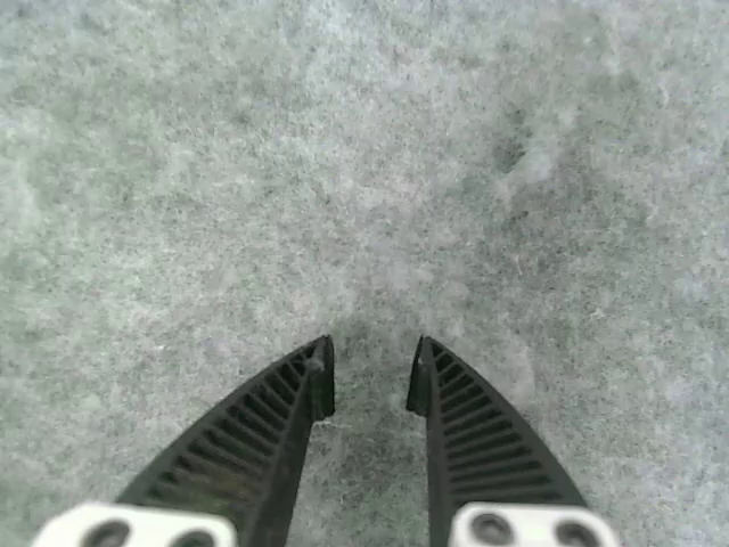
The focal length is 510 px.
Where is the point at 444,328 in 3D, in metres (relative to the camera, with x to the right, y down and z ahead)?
(0.019, 0.015, 0.139)

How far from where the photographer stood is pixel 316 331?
5.27 inches

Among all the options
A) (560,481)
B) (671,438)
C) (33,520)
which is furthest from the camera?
(671,438)

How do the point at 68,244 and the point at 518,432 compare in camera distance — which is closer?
the point at 518,432

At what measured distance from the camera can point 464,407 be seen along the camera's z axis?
0.100 m

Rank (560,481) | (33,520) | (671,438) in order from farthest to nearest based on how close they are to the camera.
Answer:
1. (671,438)
2. (33,520)
3. (560,481)

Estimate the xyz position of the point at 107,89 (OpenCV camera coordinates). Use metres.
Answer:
(-0.069, -0.047, 0.133)

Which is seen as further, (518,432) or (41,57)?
(41,57)

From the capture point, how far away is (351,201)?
0.139 metres

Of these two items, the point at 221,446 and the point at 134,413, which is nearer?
the point at 221,446

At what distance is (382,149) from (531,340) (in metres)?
0.067

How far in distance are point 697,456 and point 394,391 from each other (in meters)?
0.089

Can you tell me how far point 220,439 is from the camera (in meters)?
0.091

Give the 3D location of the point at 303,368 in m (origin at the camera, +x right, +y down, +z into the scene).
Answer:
(-0.016, 0.022, 0.117)

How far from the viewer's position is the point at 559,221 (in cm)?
14.6

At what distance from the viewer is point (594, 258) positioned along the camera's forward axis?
0.147 meters

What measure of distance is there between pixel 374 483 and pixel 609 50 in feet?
0.463

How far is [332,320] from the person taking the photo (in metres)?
0.135

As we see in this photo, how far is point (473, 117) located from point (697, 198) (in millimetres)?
72

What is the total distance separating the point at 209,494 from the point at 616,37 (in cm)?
16.2

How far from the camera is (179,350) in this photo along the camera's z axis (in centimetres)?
12.9

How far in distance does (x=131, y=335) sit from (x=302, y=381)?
4.9 cm

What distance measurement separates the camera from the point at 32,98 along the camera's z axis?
0.129 meters
